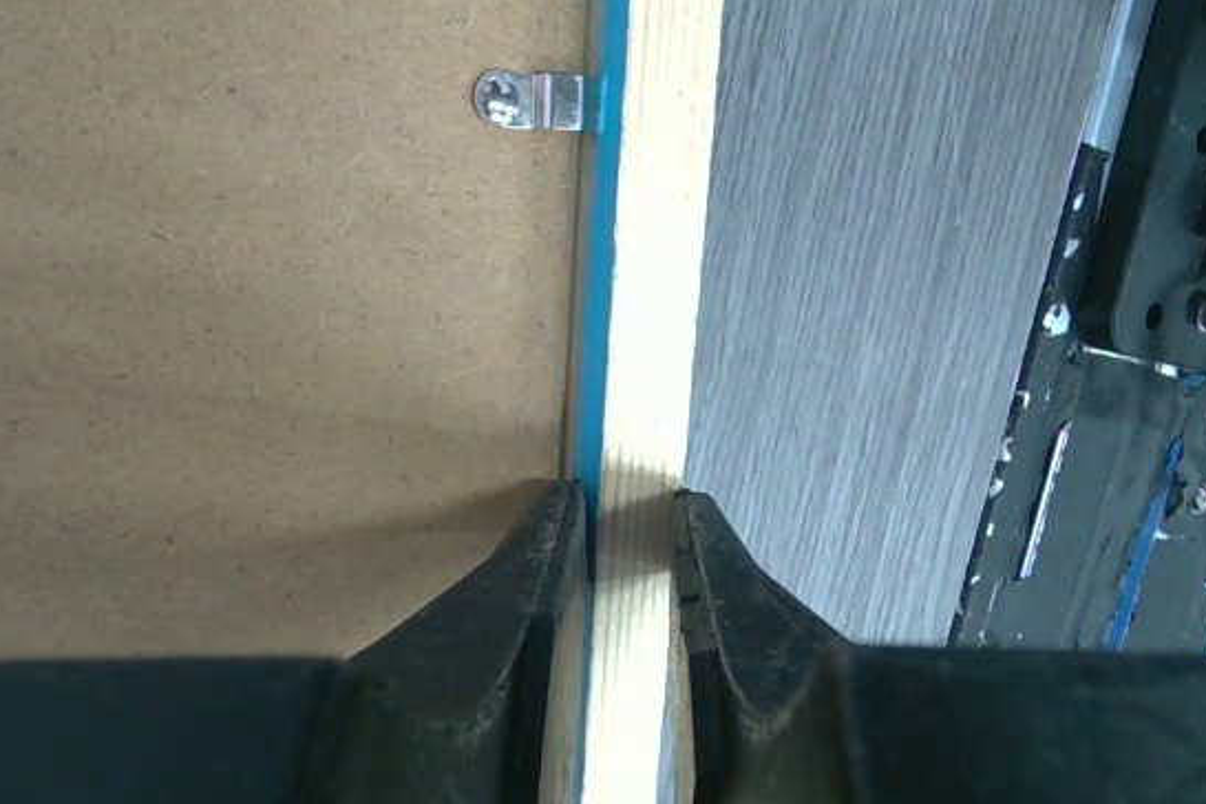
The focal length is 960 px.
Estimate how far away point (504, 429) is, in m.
0.145
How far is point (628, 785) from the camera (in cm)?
16.4
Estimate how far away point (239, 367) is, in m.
0.124
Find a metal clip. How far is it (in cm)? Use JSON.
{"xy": [522, 100], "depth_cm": 13.3}
